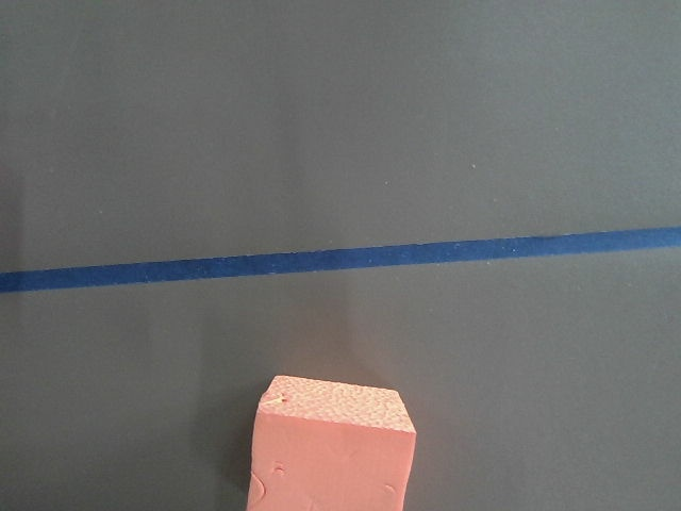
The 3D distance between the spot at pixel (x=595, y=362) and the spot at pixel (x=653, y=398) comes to 35 millimetres.
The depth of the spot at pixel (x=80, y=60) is 242 millimetres.
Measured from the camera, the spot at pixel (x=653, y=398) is 245 millimetres away.
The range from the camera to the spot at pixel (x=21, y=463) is 235 millimetres.
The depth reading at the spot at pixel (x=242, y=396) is 240 millimetres.
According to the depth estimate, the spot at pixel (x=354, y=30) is 246 millimetres from the camera.
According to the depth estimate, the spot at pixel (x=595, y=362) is 244 millimetres from the camera.
